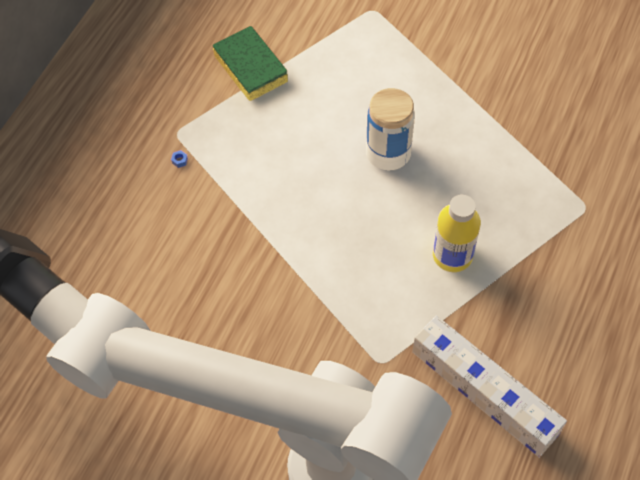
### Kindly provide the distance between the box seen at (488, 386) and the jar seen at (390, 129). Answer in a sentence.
Taking depth into account, the box seen at (488, 386) and the jar seen at (390, 129) are 0.34 m apart.

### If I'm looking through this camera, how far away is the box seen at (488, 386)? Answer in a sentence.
From the viewpoint of this photo, the box seen at (488, 386) is 1.21 m away.

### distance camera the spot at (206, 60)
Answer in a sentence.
Judging by eye, the spot at (206, 60) is 1.50 m from the camera.

